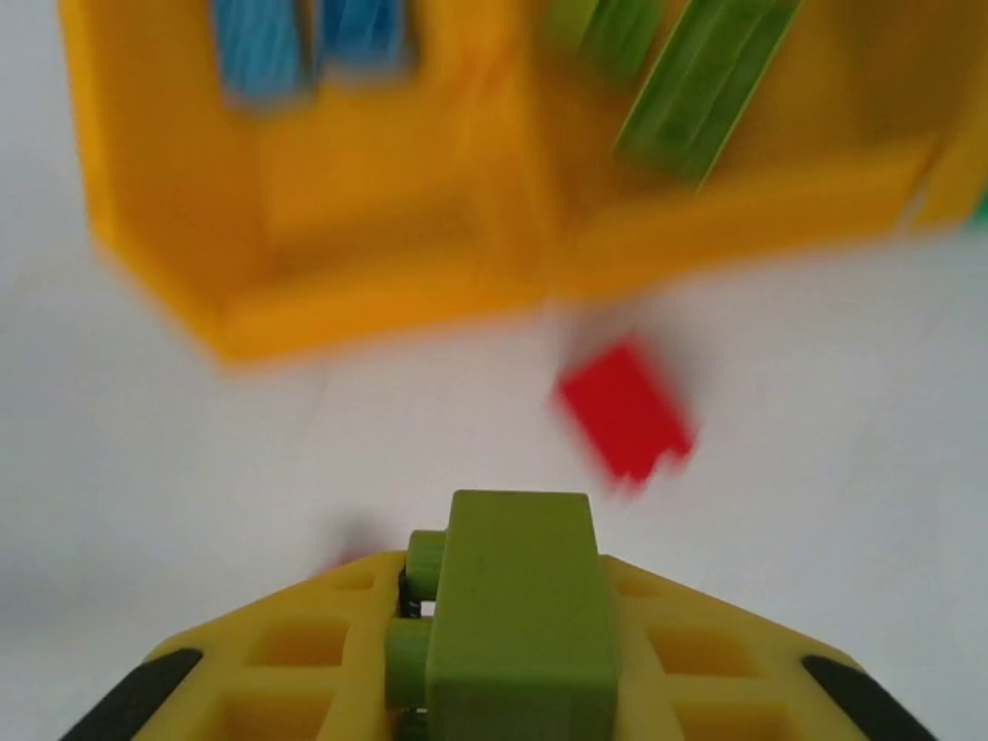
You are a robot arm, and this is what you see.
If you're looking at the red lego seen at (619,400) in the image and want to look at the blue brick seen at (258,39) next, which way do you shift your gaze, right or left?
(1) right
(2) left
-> 2
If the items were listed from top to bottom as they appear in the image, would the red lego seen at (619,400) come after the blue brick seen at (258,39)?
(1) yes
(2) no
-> 1
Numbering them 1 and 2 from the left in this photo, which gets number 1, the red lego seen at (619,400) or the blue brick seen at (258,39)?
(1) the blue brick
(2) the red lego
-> 1
